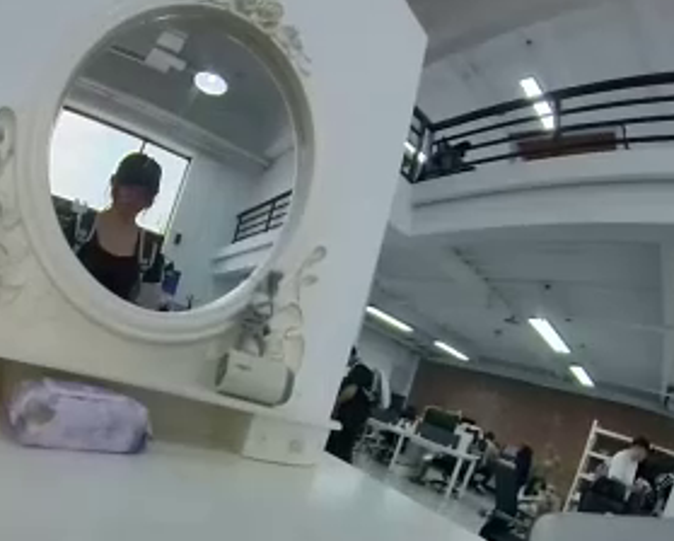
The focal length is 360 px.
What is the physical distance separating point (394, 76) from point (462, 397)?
17.184 feet

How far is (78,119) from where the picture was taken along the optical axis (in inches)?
19.28

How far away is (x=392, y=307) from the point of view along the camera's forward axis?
17.569 feet

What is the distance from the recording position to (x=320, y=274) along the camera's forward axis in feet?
2.475

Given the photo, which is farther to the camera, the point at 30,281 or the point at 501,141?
the point at 501,141

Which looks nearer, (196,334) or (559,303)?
(196,334)

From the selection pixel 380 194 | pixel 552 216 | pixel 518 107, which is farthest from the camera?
pixel 518 107

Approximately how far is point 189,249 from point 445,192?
291.3 cm

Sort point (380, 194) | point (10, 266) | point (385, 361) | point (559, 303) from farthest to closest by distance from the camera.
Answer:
point (385, 361) → point (559, 303) → point (380, 194) → point (10, 266)

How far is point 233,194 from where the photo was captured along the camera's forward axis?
66.7 cm

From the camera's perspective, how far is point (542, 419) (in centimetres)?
474.9

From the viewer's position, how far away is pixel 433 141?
12.958 feet

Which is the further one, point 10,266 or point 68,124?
point 68,124

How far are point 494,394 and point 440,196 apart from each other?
3.411 m

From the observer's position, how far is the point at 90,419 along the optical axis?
1.015 ft

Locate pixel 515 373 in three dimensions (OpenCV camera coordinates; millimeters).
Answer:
(2707, 1373, 5248)

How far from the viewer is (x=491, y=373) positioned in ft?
17.631

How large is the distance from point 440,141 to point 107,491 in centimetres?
418.3

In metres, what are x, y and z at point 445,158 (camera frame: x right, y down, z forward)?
(1.099, -1.151, 3.892)

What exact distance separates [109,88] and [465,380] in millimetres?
5778

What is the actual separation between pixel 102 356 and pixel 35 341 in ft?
0.341

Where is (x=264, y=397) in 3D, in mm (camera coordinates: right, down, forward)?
(-106, 188, 519)

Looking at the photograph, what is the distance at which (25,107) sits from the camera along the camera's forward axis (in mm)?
419
